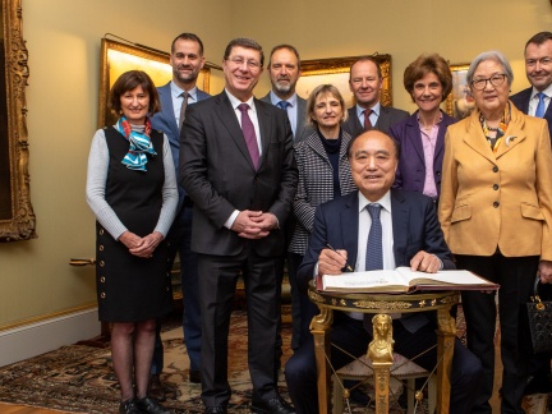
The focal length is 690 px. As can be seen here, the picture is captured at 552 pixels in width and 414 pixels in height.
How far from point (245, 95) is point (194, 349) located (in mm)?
1781

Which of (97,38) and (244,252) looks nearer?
(244,252)

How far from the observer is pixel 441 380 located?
109 inches

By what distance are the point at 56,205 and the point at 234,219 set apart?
2594 mm

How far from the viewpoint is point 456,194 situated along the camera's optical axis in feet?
11.5

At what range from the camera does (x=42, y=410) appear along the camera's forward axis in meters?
4.13

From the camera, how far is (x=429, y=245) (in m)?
3.06

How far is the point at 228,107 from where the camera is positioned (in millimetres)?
3820

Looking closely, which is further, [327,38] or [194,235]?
[327,38]

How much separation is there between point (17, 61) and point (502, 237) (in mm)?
3770

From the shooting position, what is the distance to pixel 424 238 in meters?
3.07

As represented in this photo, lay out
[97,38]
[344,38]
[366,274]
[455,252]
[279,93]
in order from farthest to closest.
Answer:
[344,38] → [97,38] → [279,93] → [455,252] → [366,274]

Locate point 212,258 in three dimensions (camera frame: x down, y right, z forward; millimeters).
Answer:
(279, -338, 3753)

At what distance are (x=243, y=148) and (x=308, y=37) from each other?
4.61 metres

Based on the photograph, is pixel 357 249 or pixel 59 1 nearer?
pixel 357 249

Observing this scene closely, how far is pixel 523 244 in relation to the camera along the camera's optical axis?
3293mm

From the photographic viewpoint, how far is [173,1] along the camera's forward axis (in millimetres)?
7242

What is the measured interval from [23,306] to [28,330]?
0.19 m

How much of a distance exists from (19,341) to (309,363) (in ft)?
10.4

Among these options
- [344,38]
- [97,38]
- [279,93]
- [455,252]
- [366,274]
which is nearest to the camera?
[366,274]

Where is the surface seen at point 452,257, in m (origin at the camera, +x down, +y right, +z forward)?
(0.24, 0.84, 3.23)

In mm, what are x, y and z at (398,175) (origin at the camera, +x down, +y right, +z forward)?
(-180, 700, 3921)

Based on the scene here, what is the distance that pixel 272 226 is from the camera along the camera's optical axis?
372 cm
